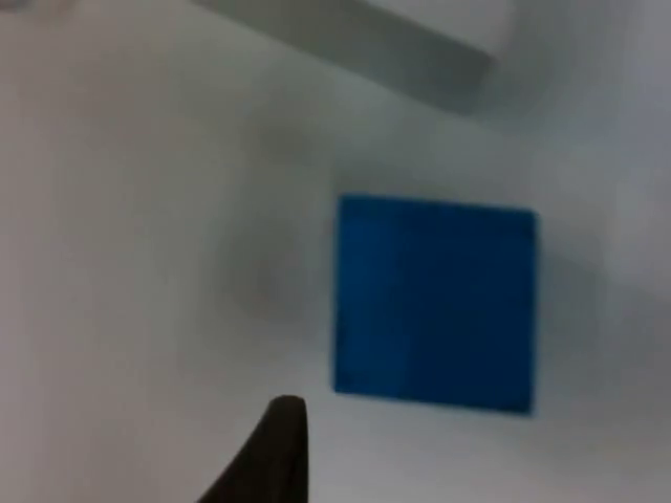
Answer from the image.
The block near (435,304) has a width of 5.0 centimetres.
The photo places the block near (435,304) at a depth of 16.2 centimetres.
